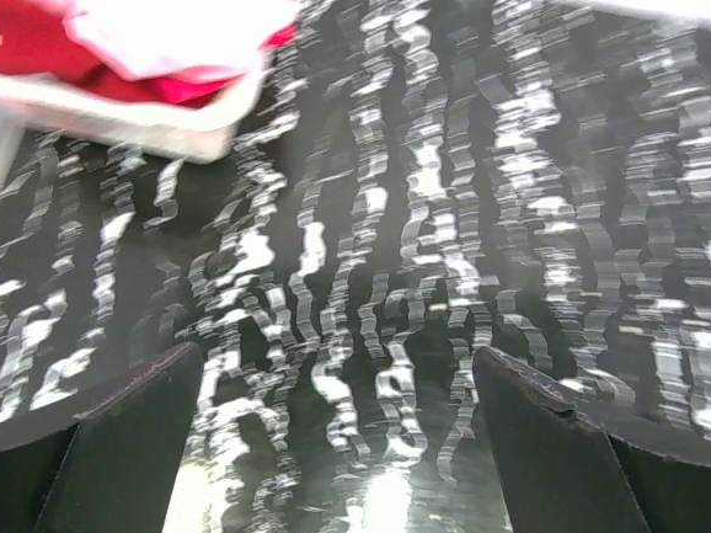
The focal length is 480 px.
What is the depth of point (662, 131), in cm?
53.2
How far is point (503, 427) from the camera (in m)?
0.127
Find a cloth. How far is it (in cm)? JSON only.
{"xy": [146, 40], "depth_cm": 33.4}
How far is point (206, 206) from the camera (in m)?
0.441
